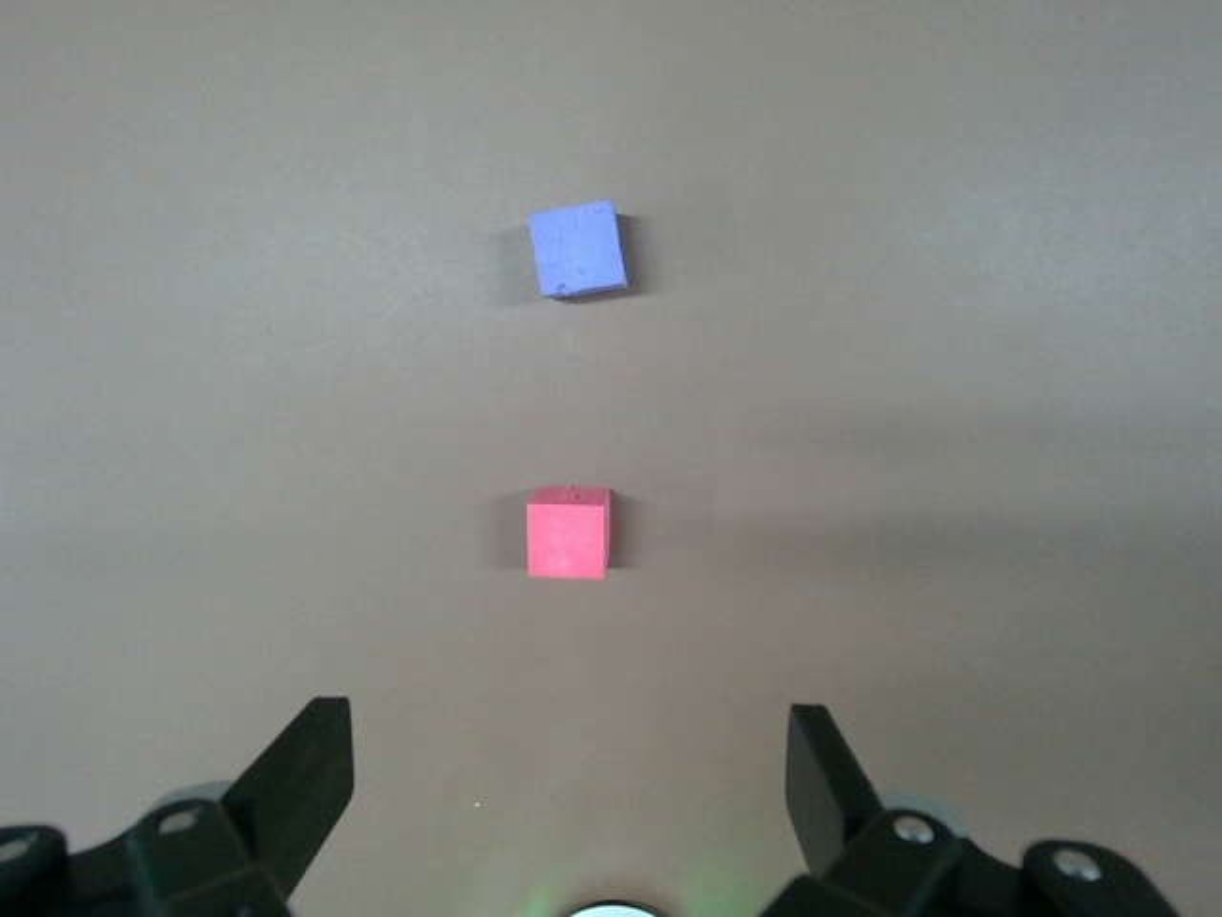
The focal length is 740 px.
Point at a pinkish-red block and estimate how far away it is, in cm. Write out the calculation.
Position in the image: (566, 516)
Edge pixels: (568, 486), (568, 577)
Span in pixels = 577 - 486 = 91 px
Physical span ≈ 7.5 cm
Depth = focal length × physical span / span in pixels = 740 × 7.5 / 91 = 61.0 cm
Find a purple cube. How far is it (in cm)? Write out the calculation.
Position in the image: (579, 256)
Edge pixels: (571, 207), (585, 294)
Span in pixels = √((585 - 571)² + (294 - 207)²) = 88 px
Physical span ≈ 6.2 cm
Depth = focal length × physical span / span in pixels = 740 × 6.2 / 88 = 52.1 cm
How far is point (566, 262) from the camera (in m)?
0.537
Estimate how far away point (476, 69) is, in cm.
57.0
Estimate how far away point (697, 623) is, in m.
0.643
